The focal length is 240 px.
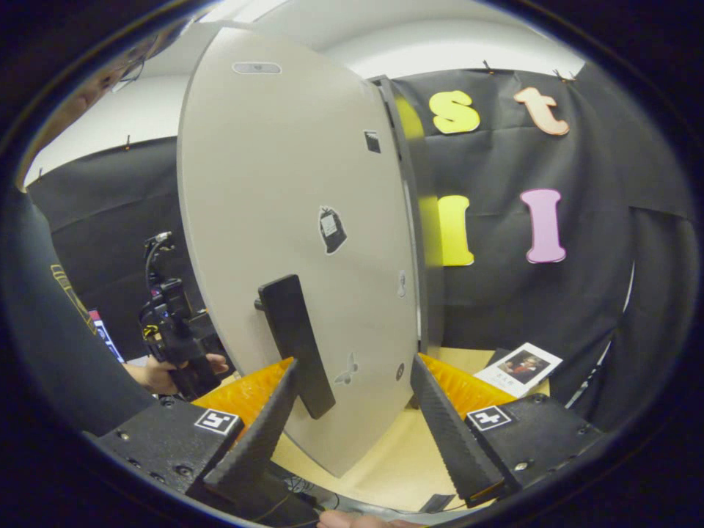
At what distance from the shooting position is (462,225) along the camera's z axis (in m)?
0.780

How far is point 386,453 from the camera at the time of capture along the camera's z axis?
418mm

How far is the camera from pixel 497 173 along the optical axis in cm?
68.9

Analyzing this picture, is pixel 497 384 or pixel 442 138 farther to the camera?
pixel 442 138

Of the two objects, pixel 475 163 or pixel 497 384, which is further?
pixel 475 163

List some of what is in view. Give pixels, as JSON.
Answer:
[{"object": "handle", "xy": [295, 345]}]

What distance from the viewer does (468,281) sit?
31.02 inches

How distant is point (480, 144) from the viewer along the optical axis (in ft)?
2.258

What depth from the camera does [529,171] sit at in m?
0.620

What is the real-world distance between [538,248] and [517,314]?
279mm

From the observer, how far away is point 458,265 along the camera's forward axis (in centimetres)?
80.0

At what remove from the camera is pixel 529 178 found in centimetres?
62.7

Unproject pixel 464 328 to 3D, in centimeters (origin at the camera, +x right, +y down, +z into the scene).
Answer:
(43.1, 26.5, 81.8)

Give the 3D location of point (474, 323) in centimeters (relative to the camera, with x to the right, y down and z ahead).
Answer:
(46.3, 24.1, 79.7)

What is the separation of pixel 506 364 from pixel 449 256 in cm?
45.8

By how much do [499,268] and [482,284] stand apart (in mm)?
90

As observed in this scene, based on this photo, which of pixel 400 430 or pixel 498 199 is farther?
pixel 498 199

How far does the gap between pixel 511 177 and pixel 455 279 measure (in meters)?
0.473
